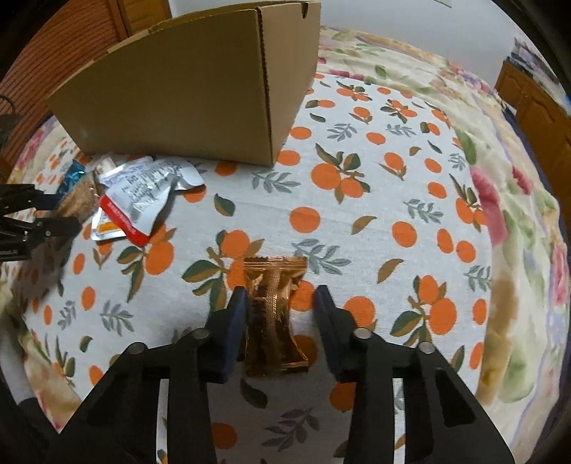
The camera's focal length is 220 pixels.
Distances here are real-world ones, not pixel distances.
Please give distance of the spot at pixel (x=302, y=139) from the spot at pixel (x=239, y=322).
6.6 in
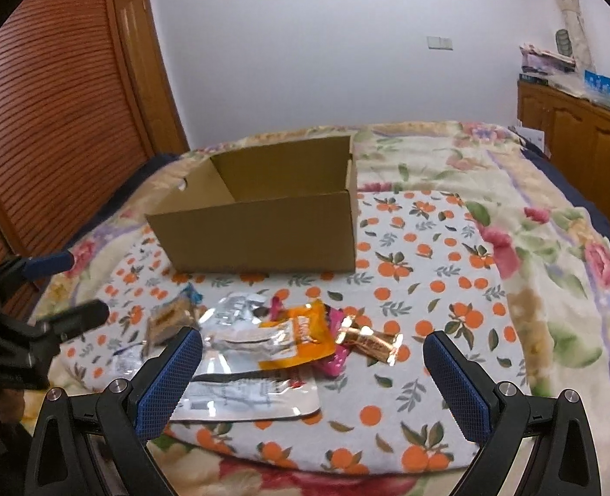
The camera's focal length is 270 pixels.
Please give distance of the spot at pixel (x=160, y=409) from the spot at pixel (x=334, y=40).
74.8 in
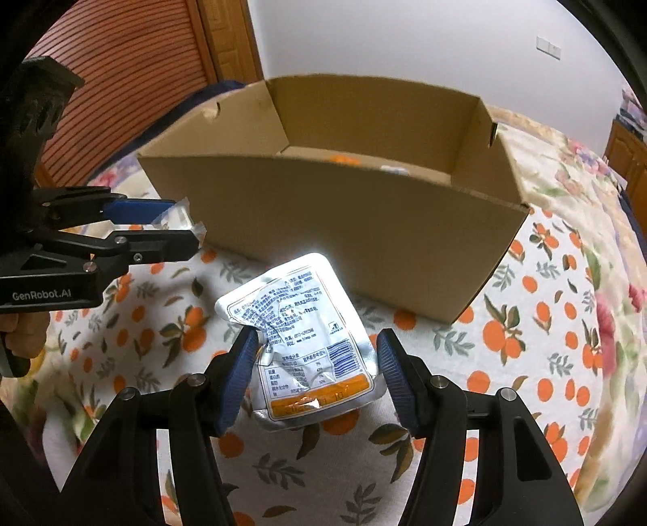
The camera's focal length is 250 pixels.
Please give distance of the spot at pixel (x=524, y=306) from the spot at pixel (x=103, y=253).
12.3 in
